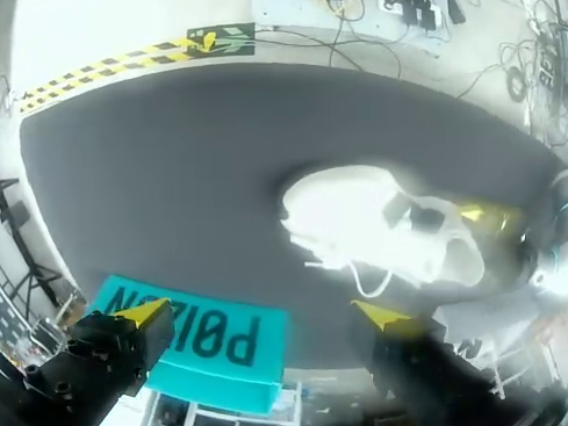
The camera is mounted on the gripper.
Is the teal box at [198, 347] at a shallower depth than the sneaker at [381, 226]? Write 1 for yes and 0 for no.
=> 0
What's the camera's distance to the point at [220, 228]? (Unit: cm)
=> Roughly 35.8 centimeters.
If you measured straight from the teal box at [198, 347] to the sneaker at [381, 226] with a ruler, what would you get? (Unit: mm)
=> Roughly 341 millimeters.
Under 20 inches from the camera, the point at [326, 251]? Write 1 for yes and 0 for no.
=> 1
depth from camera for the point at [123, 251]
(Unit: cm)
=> Roughly 40.1 centimeters.
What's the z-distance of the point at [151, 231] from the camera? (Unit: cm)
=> Roughly 37.0 centimeters.
